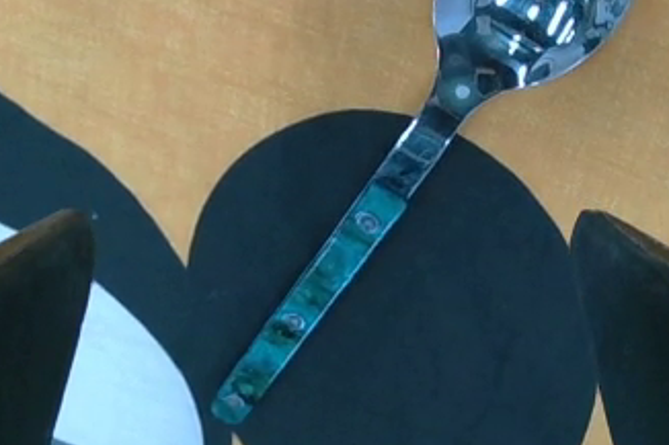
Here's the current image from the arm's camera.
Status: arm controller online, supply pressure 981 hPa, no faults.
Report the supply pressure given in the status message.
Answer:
The supply pressure is 981 hPa.
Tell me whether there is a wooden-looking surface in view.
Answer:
Yes, there is.
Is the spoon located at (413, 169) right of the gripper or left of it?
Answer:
Right.
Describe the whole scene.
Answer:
A shiny metal spoon with a marbled teal handle lies diagonally in view, its handle over a rounded black shape. Around it is a light wood-look surface, with another black shape and a white area at the left. Two dark gripper fingers show at the left and right edges.
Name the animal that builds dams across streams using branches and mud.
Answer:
The beaver.
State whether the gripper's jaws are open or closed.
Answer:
The gripper's jaws are open.
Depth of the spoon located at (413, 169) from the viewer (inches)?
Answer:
8.6 in.
